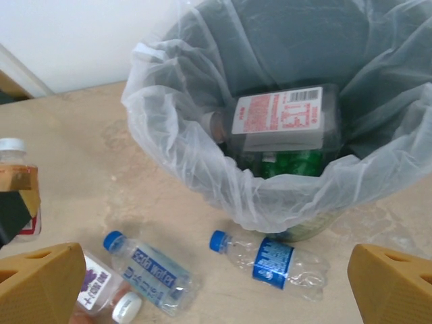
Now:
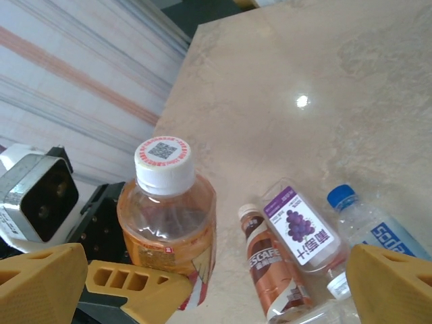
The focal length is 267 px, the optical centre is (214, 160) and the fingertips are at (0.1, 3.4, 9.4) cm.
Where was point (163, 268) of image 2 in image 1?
out of view
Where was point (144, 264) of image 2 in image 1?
out of view
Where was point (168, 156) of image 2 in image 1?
out of view
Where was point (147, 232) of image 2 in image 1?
out of view
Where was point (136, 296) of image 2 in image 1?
out of view
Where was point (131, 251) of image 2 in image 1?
out of view
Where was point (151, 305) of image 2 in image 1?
out of view
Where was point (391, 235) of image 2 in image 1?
[143, 254]
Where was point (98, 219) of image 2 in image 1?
out of view
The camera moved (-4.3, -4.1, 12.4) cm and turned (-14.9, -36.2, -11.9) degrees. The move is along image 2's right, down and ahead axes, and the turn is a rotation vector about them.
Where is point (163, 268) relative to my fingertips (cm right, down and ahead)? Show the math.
Same point in image 1: out of view, so can't triangulate
Depth: about 16.0 cm
Right of the camera = (x - centre x) * depth / focal length = (163 - 214) * 16.0 / 267 = -3.1 cm
Down from the camera = (y - centre y) * depth / focal length = (268 - 160) * 16.0 / 267 = 6.5 cm
From the fingertips = (right, down, depth) - fingertips = (-3.1, 6.5, 16.0) - (0.1, 3.4, 9.4) = (-3.2, 3.1, 6.6) cm
Between the fingers? no
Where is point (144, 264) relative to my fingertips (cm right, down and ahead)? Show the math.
Same point in image 1: out of view, so can't triangulate
Depth: about 16.1 cm
Right of the camera = (x - centre x) * depth / focal length = (144 - 214) * 16.1 / 267 = -4.2 cm
Down from the camera = (y - centre y) * depth / focal length = (264 - 160) * 16.1 / 267 = 6.3 cm
From the fingertips = (right, down, depth) - fingertips = (-4.2, 6.3, 16.1) - (0.1, 3.4, 9.4) = (-4.3, 2.9, 6.7) cm
Between the fingers? no
